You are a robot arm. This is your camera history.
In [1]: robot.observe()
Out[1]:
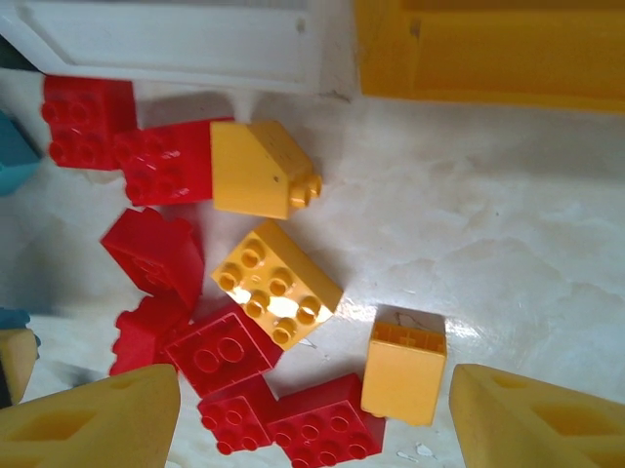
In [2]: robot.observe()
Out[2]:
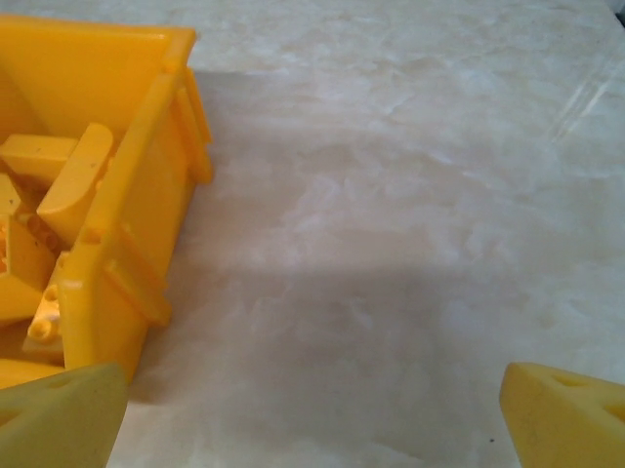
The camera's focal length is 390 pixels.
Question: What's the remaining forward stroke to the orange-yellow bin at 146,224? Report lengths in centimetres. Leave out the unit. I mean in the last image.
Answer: 7.9

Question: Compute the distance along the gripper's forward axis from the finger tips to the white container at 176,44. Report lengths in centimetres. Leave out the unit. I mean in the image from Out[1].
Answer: 6.3

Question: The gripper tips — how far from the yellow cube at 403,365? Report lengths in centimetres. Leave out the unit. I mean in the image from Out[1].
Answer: 7.8

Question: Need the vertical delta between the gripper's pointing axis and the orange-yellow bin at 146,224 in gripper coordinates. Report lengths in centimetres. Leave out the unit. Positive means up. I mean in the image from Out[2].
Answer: 0.8

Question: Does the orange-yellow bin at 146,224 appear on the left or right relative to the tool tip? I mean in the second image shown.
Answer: left

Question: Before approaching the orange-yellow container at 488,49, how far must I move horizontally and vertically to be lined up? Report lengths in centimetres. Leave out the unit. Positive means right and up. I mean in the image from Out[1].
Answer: [4.3, 7.4]

